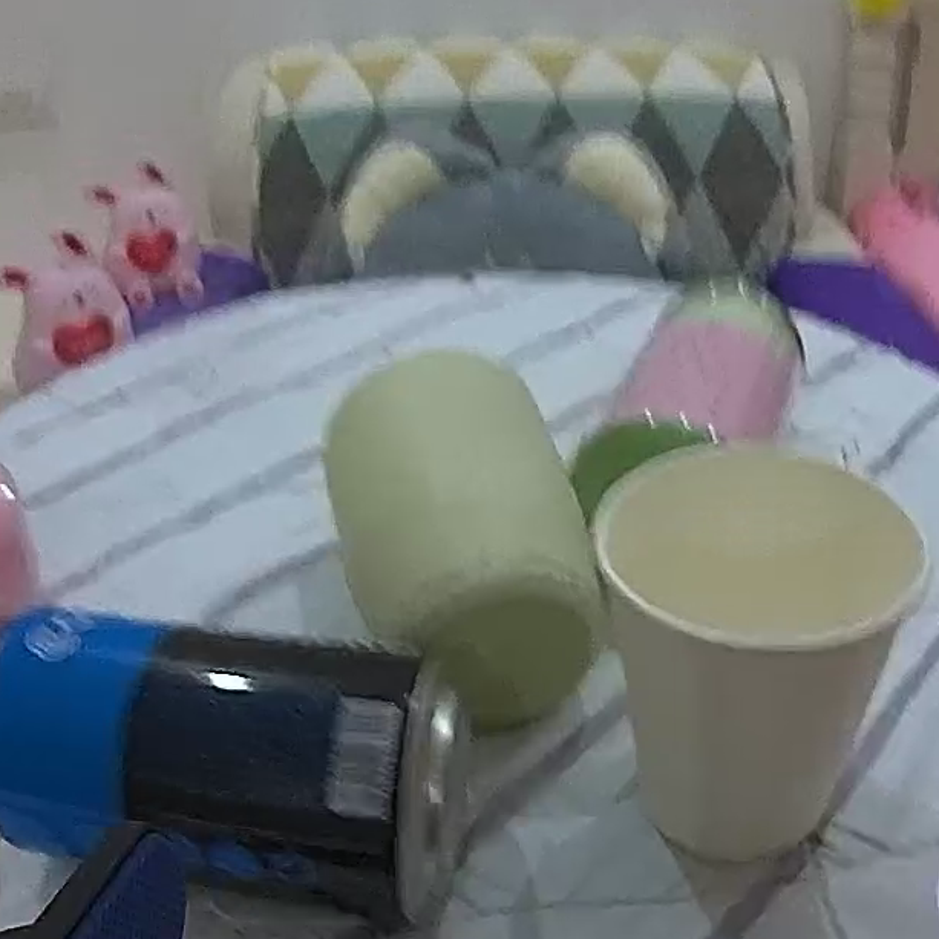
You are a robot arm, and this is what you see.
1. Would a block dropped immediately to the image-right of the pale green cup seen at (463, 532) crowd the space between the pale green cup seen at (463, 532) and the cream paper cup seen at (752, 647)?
Yes.
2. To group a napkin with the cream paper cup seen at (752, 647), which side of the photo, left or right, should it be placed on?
Right.
